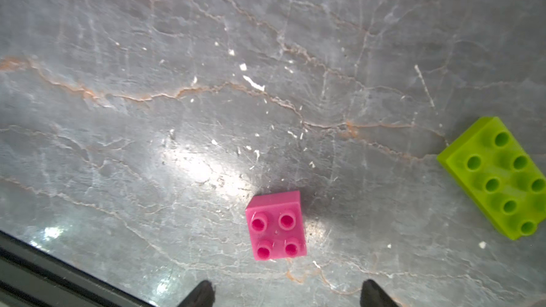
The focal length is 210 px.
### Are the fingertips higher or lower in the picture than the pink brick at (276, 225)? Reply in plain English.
The fingertips are lower in the picture.

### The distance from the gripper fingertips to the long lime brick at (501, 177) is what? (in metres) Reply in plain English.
The separation between the fingertips and the long lime brick at (501, 177) measures 0.124 m.

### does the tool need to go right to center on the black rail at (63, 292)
No

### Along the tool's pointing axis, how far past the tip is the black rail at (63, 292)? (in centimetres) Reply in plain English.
Along the gripper's pointing direction, the black rail at (63, 292) lies ahead of the fingertips by 3.9 cm.

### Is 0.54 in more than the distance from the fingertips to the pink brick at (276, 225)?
No

